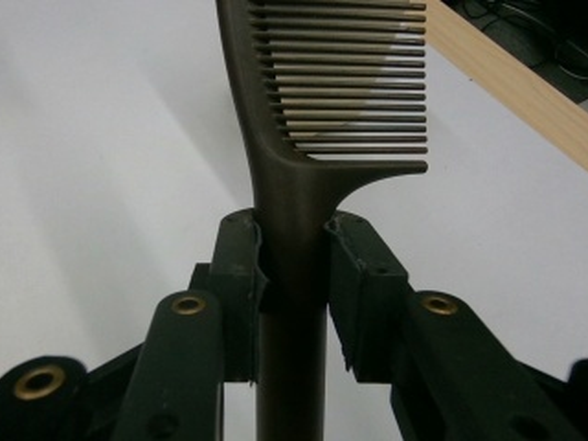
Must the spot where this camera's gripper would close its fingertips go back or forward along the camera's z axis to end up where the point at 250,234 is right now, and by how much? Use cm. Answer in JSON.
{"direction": "back", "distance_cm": 2.2}

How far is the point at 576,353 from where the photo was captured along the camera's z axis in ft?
0.79

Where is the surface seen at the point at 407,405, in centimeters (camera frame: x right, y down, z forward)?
(1.9, 3.1, 6.9)

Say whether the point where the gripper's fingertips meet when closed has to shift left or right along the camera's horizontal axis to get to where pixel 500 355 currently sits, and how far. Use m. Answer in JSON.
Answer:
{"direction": "right", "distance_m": 0.031}

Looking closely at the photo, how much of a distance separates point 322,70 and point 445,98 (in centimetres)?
27.2

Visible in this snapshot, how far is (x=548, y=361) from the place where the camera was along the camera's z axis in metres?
0.23

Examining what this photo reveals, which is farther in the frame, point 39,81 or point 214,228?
point 39,81

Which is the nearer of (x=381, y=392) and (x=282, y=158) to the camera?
(x=282, y=158)

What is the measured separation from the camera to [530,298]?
0.25 m

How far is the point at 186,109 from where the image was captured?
11.28 inches

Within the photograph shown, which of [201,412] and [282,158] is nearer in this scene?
[201,412]

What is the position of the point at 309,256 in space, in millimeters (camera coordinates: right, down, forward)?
(3, 8, 94)

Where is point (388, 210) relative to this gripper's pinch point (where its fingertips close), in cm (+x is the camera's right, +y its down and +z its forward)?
(6.3, -1.3, 15.6)

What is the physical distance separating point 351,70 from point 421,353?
0.07 m

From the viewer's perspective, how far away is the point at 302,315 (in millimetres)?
95

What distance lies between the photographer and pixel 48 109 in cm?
26.7

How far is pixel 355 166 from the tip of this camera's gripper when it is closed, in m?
0.03

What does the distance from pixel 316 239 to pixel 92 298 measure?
166mm

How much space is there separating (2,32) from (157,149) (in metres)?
0.18

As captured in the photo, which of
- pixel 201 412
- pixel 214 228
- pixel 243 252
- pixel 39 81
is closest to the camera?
pixel 201 412

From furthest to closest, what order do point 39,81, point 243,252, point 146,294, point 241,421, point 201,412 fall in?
point 39,81, point 146,294, point 241,421, point 243,252, point 201,412

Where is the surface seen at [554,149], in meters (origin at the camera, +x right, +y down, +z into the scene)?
(0.197, -0.054, 0.321)

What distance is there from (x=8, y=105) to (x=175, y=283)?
0.18 meters

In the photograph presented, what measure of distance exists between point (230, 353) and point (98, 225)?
0.19m

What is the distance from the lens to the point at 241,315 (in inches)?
2.91

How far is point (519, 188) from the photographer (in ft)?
0.97

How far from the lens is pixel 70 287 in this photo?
8.21 inches
